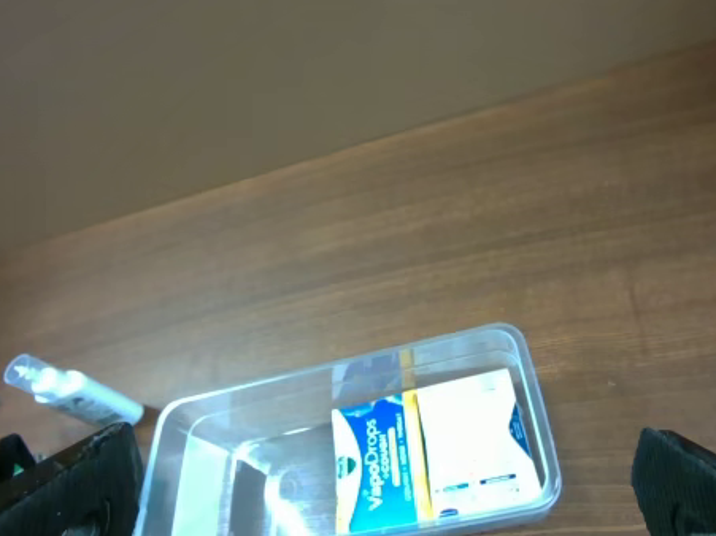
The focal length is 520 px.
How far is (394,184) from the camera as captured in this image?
0.656 meters

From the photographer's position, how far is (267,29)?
1.985ft

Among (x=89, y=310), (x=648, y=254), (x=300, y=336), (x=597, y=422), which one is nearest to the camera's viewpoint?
(x=597, y=422)

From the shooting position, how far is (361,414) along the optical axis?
0.446m

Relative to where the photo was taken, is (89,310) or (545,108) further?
(89,310)

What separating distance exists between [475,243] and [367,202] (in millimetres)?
165

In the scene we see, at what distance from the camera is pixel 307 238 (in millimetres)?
664

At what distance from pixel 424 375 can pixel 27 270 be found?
2.454 feet

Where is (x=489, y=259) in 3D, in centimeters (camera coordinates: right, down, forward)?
(14.0, -0.9, 53.6)

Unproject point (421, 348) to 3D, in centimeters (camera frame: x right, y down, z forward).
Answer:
(5.1, 6.3, 40.2)

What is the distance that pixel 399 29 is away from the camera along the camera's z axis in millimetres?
596

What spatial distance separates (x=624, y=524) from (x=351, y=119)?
55.5 cm

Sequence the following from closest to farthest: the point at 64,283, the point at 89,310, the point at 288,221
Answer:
1. the point at 288,221
2. the point at 89,310
3. the point at 64,283

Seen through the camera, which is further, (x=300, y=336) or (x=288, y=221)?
(x=288, y=221)

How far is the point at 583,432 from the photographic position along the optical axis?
405 millimetres

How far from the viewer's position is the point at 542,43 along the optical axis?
600mm

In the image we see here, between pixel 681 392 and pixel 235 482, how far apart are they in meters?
0.407

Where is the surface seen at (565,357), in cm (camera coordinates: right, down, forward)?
(18.5, 8.0, 44.4)

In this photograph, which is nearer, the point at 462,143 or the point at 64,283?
the point at 462,143

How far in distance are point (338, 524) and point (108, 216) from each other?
2.190 ft

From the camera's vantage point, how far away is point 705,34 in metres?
0.578

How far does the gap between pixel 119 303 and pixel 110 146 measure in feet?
0.731

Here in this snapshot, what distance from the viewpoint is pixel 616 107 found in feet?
1.910
